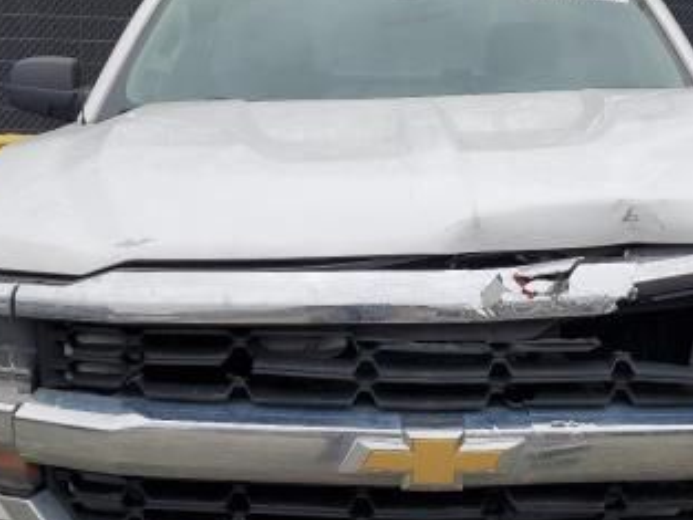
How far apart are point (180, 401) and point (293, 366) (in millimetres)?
197

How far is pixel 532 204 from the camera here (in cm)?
186

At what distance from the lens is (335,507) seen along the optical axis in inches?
71.9

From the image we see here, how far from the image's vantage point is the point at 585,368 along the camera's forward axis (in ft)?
6.00

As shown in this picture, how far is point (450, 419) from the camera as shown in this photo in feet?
5.85

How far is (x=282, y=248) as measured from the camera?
1.82 m

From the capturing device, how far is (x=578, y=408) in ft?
5.99

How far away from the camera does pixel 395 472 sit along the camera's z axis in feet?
5.75

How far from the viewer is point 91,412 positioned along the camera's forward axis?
1.82m

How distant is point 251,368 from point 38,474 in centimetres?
41

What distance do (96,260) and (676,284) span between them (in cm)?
95

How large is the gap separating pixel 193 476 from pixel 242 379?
6.9 inches

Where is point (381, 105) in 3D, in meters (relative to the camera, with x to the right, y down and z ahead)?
(0.09, -0.37, 2.77)

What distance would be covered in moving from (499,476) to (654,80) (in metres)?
2.02

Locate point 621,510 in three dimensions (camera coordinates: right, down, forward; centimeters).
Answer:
(47, 43, 187)

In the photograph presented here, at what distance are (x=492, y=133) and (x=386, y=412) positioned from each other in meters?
0.76

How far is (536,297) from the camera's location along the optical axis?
176 centimetres

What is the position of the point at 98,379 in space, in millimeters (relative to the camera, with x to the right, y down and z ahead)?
(-409, 199, 1865)
